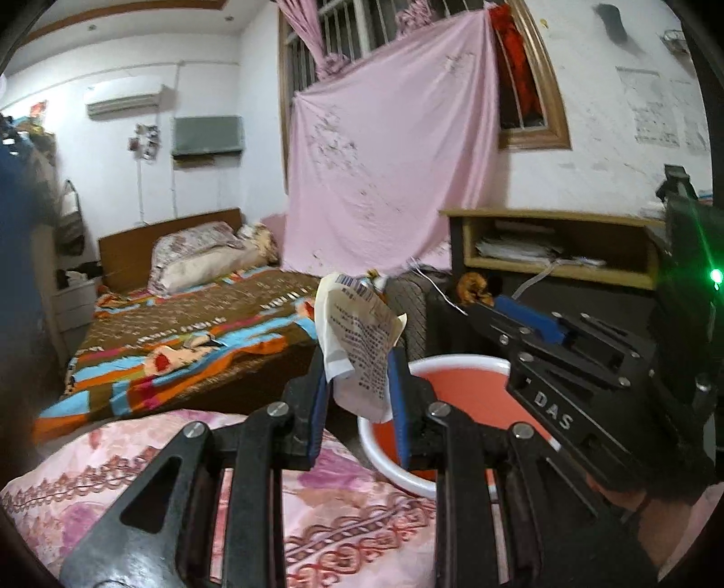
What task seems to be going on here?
A gripper is holding a crumpled piece of printed paper or wrapper, perhaps to put it in the round container with the white rim.
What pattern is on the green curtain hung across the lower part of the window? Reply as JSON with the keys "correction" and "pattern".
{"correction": "The cloth hung across the window is pink, not green.", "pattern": "faint floral or leafy print in places"}
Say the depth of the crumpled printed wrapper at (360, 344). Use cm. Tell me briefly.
12 cm, roughly.
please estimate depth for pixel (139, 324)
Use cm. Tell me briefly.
It's about 103 cm away.
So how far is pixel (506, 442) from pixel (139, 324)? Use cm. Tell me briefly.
They're about 147 cm apart.
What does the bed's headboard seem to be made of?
Brown wood
